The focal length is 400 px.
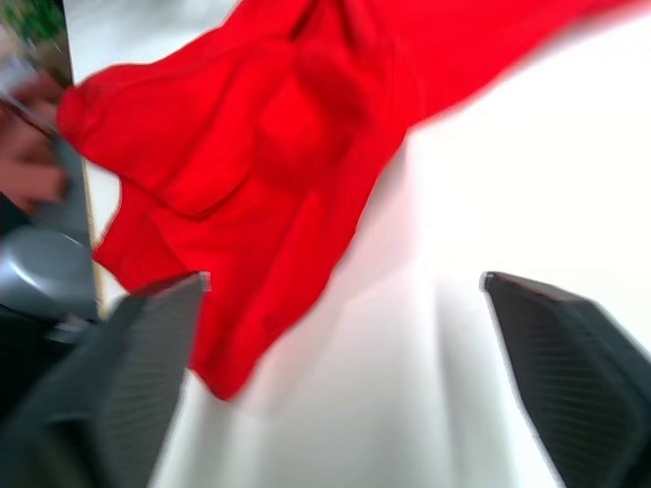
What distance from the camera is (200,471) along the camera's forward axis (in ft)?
0.45

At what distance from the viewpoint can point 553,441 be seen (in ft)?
0.24

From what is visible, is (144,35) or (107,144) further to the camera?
(144,35)

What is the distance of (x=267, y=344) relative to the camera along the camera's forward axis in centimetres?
14.6

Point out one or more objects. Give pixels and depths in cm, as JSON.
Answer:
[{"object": "t-shirt", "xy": [286, 173], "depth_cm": 17.7}]

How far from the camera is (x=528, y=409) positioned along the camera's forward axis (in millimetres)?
82

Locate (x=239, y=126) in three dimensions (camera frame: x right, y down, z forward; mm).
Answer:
(-42, -56, 196)

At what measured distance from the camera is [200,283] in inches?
4.01

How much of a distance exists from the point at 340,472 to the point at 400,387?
0.03 m

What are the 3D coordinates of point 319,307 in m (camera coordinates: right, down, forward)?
(-0.002, 0.027, 0.162)

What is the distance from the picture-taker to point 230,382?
0.14m

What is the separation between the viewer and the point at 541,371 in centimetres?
7.7

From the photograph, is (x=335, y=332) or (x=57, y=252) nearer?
(x=335, y=332)

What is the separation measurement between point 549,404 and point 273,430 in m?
0.10

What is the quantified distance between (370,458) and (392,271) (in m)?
0.07

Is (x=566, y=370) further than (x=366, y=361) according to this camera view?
No

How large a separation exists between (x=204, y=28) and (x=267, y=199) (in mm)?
183

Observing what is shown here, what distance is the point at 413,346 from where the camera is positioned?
14.7cm
